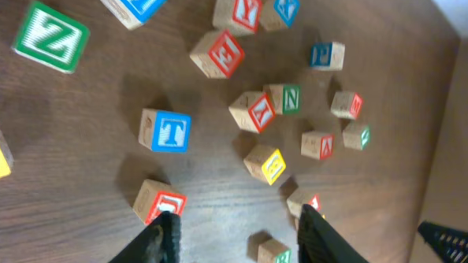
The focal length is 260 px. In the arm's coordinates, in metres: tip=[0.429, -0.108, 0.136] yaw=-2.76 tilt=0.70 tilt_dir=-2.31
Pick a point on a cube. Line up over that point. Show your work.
Cube: pixel (165, 125)
Where the gripper would land: (121, 149)
Error right in the image ~ 0.026 m
Error up in the image ~ 0.021 m
Image right, in the arm's axes = (cos(yaw), sin(yaw)) = (cos(-2.76), sin(-2.76)) = (-0.928, -0.372)
Image up, in the arm's axes = (-sin(yaw), cos(yaw)) = (0.372, -0.928)
Move = error right * image right + error up * image up = 0.026 * (-0.928, -0.372) + 0.021 * (0.372, -0.928) = (-0.016, -0.029) m
Target = tip + move = (0.429, -0.108) + (-0.016, -0.029) = (0.413, -0.137) m
Length of the move = sqrt((-0.016)**2 + (-0.029)**2) = 0.033 m
Lined up before moving (within 0.02 m)? 0.033 >= 0.02, so no
